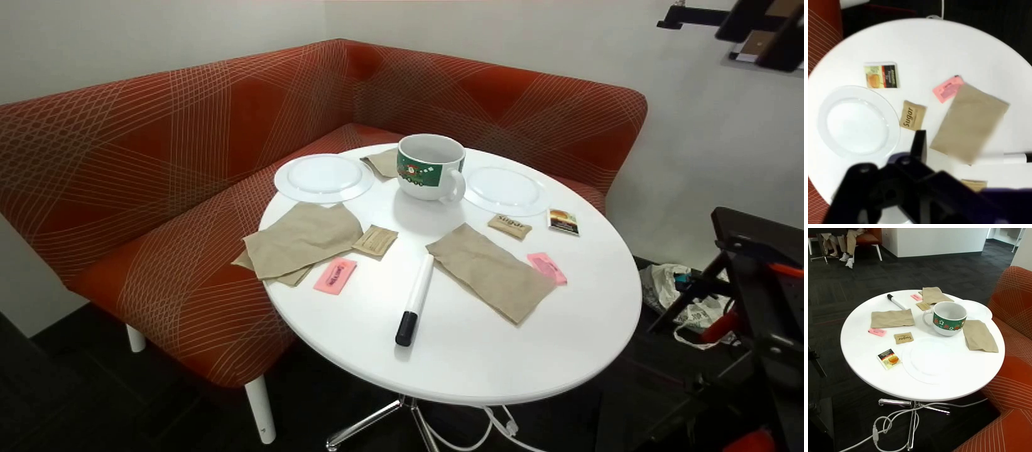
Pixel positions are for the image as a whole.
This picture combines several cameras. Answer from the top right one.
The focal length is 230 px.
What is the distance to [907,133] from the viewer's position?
1.655ft

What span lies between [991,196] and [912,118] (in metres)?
0.404

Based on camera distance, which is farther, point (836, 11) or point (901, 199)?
point (836, 11)

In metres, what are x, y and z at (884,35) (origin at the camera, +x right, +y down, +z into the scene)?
(-0.066, -0.144, 0.438)

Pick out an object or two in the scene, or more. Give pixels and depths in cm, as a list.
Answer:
- tea bag [881,76]: 46.7 cm
- sugar packet [912,116]: 48.5 cm

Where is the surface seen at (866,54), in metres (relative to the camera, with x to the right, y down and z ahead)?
(-0.103, -0.111, 0.457)

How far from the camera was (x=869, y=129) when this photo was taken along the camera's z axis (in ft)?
1.686

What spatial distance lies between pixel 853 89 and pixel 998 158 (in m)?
0.345

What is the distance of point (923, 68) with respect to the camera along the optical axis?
1.468 feet

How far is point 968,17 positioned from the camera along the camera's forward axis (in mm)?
1135

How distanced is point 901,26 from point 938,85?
0.420 feet

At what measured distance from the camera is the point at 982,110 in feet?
1.504

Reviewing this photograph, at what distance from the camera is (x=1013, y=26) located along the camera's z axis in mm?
1114

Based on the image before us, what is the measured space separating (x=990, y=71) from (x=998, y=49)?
4.2cm

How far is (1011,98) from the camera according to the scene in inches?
17.33

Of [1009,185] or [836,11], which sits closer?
[1009,185]

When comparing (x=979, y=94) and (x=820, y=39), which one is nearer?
(x=979, y=94)

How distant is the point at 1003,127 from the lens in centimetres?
46.6
